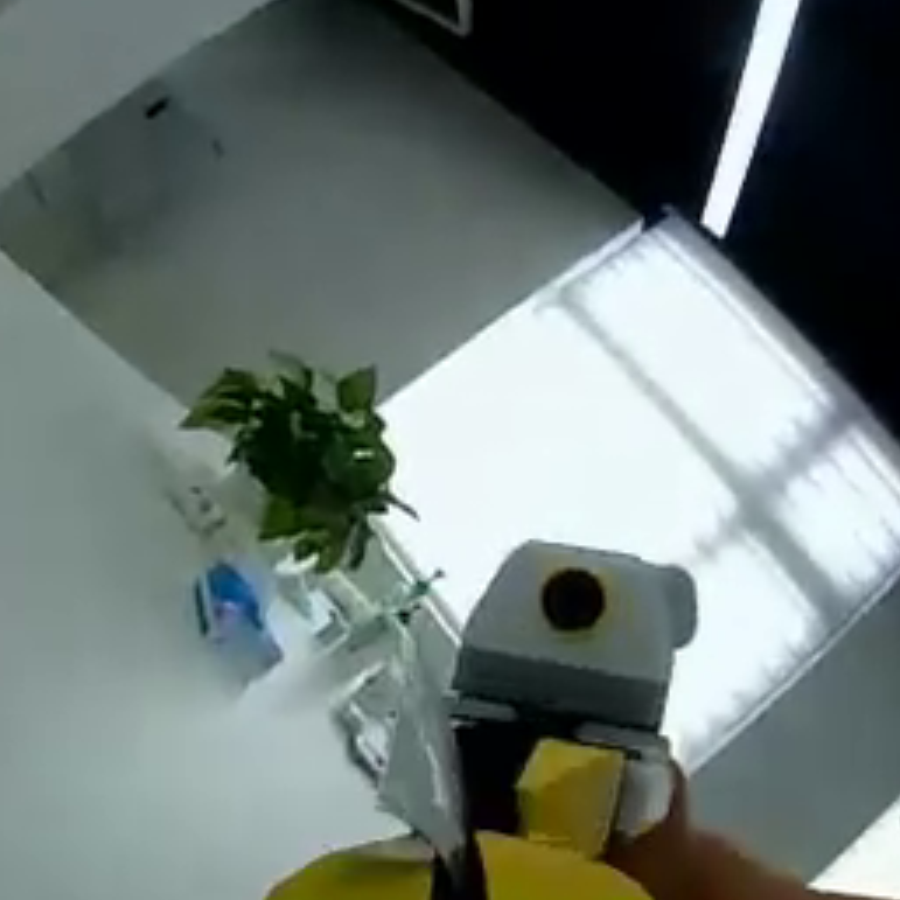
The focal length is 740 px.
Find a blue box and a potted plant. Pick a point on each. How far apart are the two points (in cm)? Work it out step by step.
Blue box: at (236, 618), depth ≈ 83.1 cm
Potted plant: at (306, 450), depth ≈ 111.3 cm
Difference across the image ≈ 21.4 cm
Depth difference = 111.3 - 83.1 = 28.2 cm
Distance = sqrt(difference across the image^2 + depth difference^2) = sqrt(21.4^2 + 28.2^2) = 35.4 cm
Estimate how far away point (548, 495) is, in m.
2.571
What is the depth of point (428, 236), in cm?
280.0
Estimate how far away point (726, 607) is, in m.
2.436
